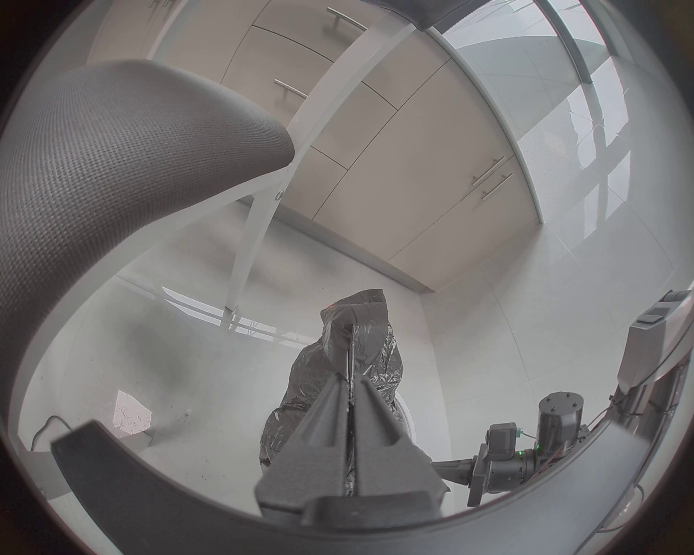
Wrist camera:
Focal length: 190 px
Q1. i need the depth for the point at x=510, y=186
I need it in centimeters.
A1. About 51.6 cm from the camera.

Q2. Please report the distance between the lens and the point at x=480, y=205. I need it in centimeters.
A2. Maybe 59.5 cm.

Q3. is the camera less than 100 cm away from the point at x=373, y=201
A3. Yes.

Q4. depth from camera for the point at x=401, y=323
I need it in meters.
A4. The camera is 0.853 m from the point at x=401, y=323.

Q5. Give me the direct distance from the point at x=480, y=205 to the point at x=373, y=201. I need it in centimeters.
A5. 41.9 cm or so.

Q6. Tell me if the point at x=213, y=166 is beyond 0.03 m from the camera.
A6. Yes.

